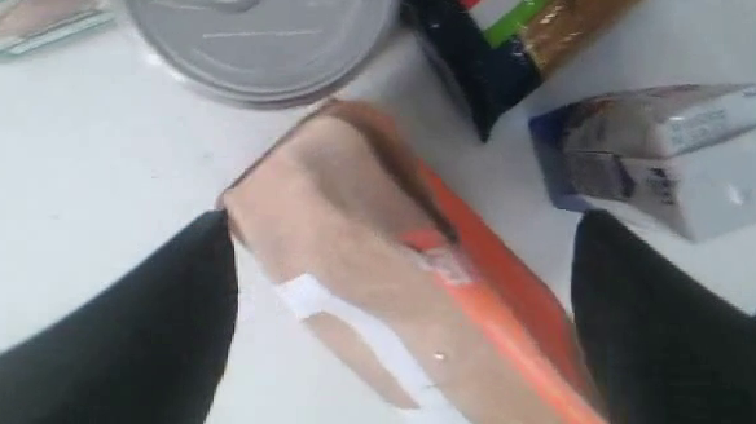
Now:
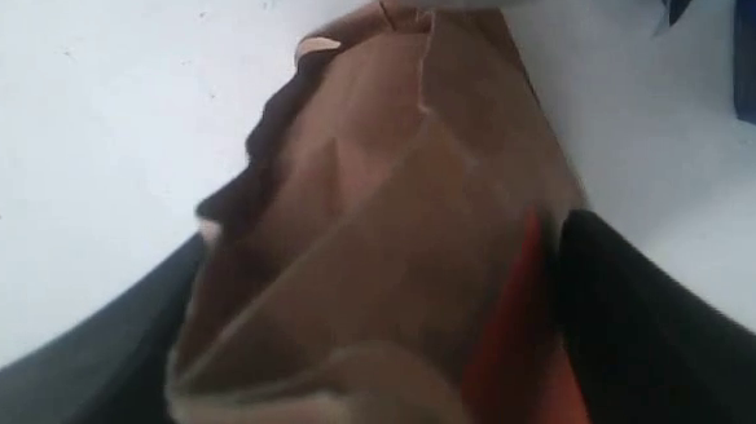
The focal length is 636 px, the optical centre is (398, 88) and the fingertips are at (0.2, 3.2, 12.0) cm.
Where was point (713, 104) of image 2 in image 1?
[533, 196]
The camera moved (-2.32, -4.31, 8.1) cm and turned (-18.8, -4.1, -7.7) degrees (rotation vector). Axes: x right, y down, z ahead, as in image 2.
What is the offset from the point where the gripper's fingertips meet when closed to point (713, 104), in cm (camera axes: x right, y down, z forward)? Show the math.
Same point in image 1: (533, 196)
Lens distortion: small
Without the rotation = (533, 196) rotated by (18.8, 4.1, 7.7) degrees = (579, 7)
Parallax in x = 579 − 713 = -134 px
Pixels from centre = 579 − 398 = 181 px
Depth = (focal length × move right − pixels from centre × move ahead) ÷ parallax = (636 × (-2.32) − 181 × 8.1) ÷ (-134) = (-1475.52 − 1466.1) ÷ (-134) = -2941.62 ÷ (-134) = 22.0 cm
Right of the camera = (x − centre x) × depth ÷ focal length = (713 − 398) × 22.0 ÷ 636 = 10.9 cm
Down from the camera = (y − centre y) × depth ÷ focal length = (104 − 88) × 22.0 ÷ 636 = 0.6 cm
From the fingertips = (right, down, depth) − fingertips = (10.9, 0.6, 22.0) − (0.2, 3.2, 12.0) = (10.7, -2.6, 10.0) cm
Between the fingers? no
